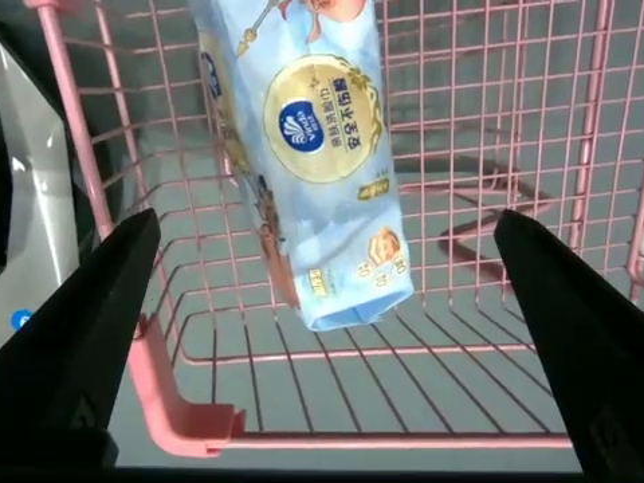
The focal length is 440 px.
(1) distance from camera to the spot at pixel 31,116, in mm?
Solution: 648
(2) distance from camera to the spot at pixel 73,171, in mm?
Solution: 728
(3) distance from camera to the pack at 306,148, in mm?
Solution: 204
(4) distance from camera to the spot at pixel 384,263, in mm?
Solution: 237
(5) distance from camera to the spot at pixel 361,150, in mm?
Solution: 212
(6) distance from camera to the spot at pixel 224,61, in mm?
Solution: 202
